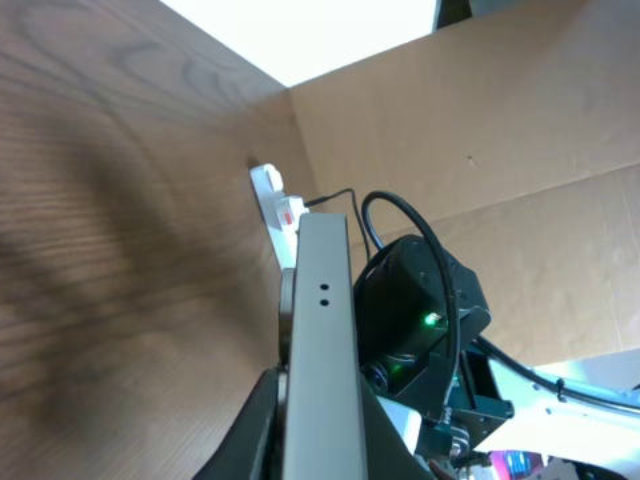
What's the distance from my viewpoint to the spot at pixel (443, 443)? 26.3 centimetres
Estimate the distance between the camera and the spot at pixel (406, 292). 23.7 centimetres
How far is the spot at pixel (96, 350) from me, looking through this camera? 28.6 centimetres
